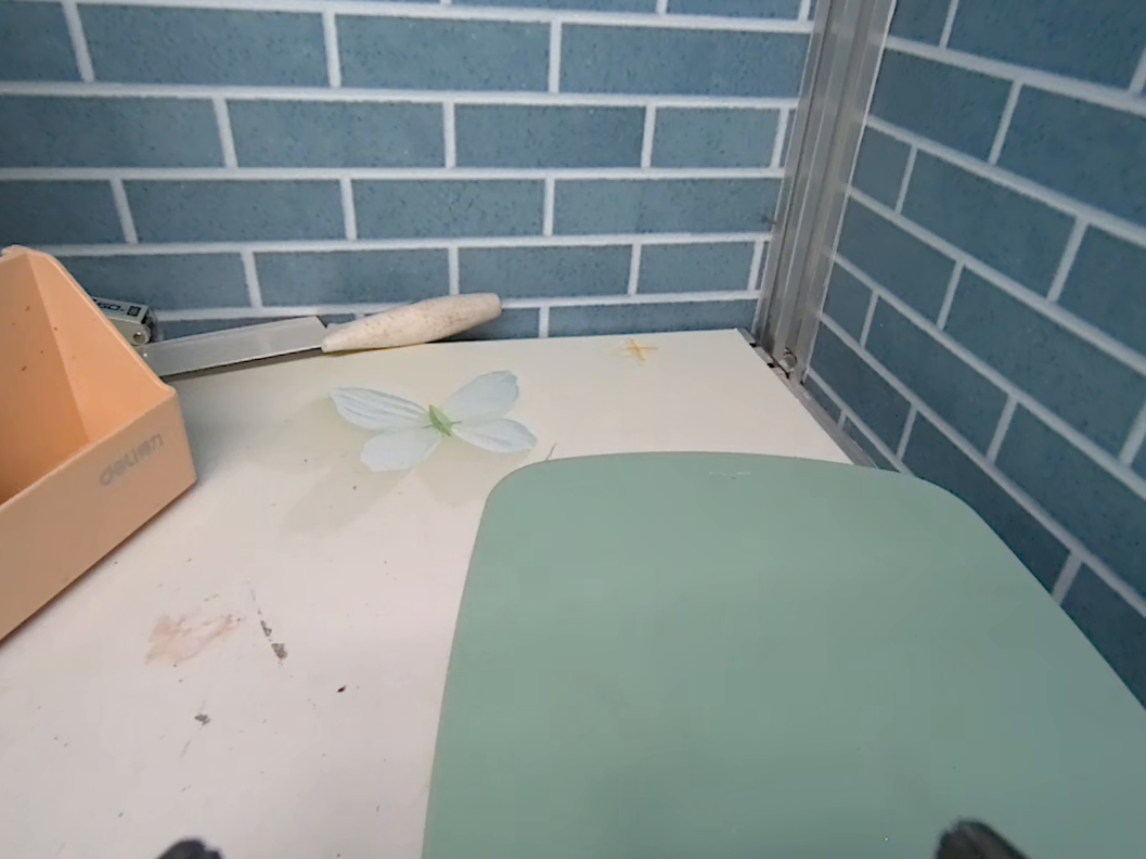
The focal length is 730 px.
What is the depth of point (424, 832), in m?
0.22
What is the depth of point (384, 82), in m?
0.42
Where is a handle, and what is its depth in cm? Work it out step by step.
Position in the image: (423, 321)
Opposite edges: (320, 345), (501, 304)
Apparent size = sqrt((501 - 320)^2 + (345 - 304)^2) = 186 px
Actual size: about 11.6 cm
Distance = focal length * actual size / apparent size = 730 * 11.6 / 186 = 45.5 cm
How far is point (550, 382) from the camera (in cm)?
44.3
